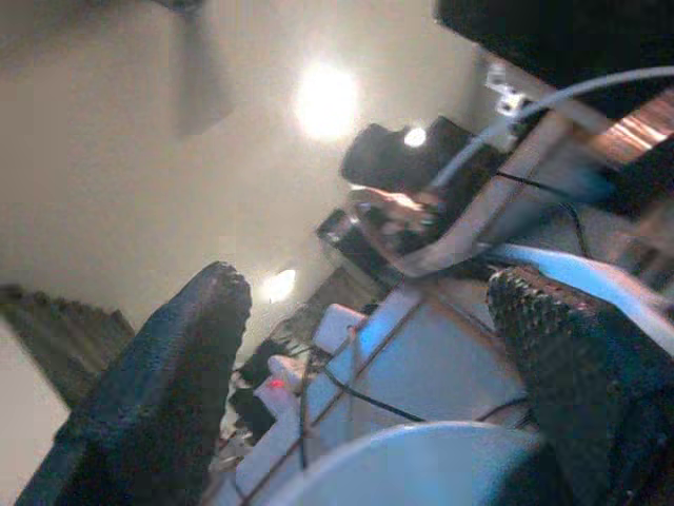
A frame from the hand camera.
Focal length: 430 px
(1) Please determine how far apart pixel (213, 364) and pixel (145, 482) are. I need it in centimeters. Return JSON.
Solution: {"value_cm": 2.3}
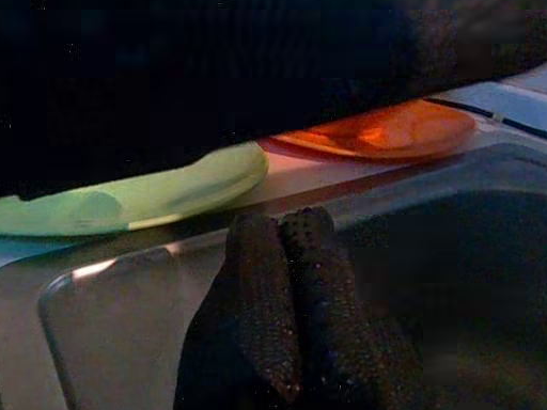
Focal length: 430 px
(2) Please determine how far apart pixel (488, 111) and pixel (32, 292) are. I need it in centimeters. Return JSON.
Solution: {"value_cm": 44.6}
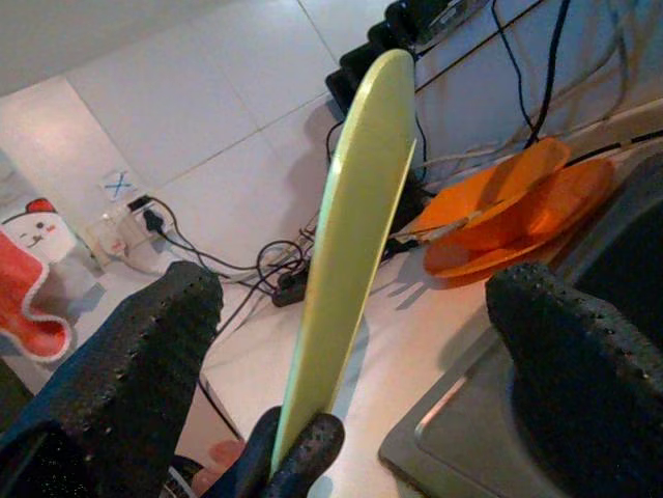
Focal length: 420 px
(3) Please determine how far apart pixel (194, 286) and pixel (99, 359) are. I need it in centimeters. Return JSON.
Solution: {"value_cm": 2.4}
